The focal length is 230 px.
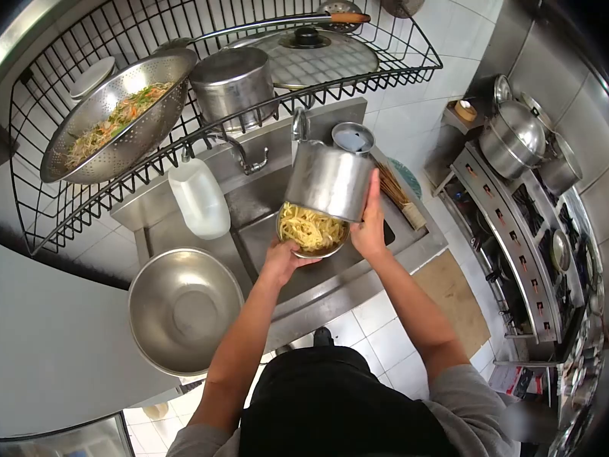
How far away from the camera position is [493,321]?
1211mm

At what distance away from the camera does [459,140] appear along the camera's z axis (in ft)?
4.838

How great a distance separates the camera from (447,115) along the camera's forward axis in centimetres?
104.0

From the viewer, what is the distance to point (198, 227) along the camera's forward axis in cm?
57.6

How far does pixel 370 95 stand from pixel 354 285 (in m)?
0.715

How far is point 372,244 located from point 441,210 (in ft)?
4.997

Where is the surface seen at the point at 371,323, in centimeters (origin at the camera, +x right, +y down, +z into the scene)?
(43.5, 59.4, 135.2)

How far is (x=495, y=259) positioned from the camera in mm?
1239

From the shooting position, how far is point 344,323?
136.3 centimetres

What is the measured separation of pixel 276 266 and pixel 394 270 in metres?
0.242

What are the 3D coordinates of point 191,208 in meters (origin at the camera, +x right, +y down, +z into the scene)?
(-0.283, -0.053, 0.536)

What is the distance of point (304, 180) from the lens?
41.3 cm

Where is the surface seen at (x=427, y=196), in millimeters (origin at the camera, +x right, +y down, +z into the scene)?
(968, -261, 1647)

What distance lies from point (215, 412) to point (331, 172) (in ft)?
1.439

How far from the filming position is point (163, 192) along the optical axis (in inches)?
24.98

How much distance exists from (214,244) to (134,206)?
1.189 ft

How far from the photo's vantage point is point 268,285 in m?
0.464

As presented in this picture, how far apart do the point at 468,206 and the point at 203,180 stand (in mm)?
1730
